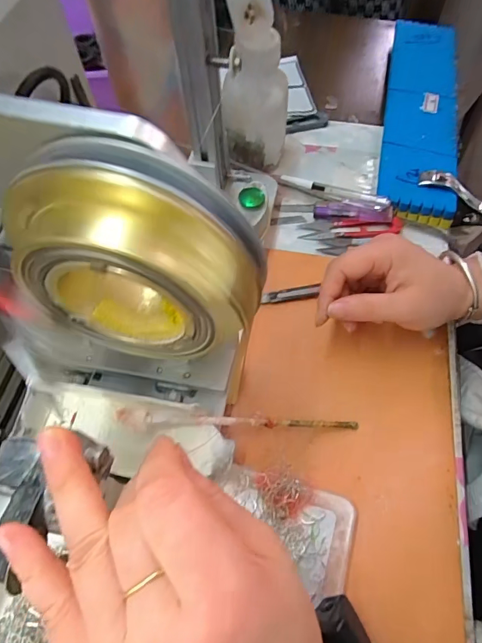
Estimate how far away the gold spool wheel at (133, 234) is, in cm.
19.6
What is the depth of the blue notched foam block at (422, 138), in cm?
50.0
